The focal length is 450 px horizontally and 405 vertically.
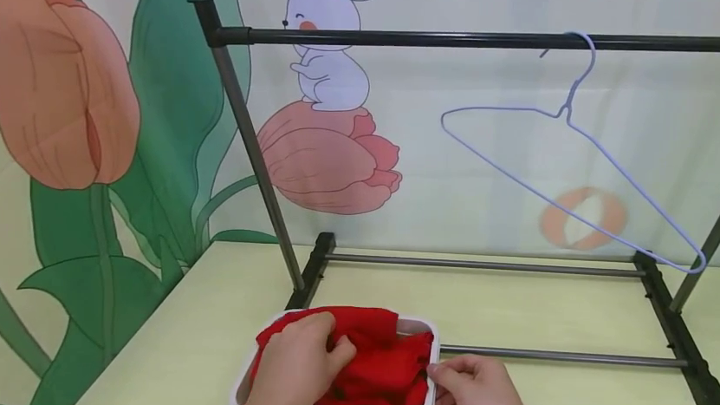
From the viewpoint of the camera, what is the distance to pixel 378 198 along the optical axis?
77.2 centimetres

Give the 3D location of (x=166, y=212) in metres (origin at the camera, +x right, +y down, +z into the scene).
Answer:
(-0.311, 0.018, 0.803)

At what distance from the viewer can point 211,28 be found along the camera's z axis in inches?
18.77

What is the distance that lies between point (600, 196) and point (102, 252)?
28.32 inches

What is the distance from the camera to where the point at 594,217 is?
67.8 centimetres

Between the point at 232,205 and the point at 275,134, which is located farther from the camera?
the point at 232,205

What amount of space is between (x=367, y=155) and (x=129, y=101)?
1.129 feet

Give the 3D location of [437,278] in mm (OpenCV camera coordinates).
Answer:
(130, 142, 741)

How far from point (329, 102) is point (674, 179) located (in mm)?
545

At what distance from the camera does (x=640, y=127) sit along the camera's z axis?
0.599 m

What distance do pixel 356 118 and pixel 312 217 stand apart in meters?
0.245

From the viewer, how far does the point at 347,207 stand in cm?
80.3

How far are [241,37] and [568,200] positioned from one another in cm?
51.7

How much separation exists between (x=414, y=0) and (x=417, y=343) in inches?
18.12

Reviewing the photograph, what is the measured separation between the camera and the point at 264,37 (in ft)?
1.626

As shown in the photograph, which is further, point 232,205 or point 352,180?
point 232,205

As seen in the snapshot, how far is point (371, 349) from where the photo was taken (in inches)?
20.30

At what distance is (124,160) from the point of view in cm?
69.9

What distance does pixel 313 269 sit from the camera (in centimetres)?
76.5

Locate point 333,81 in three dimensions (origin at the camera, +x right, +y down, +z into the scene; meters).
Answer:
(-0.035, -0.192, 0.655)
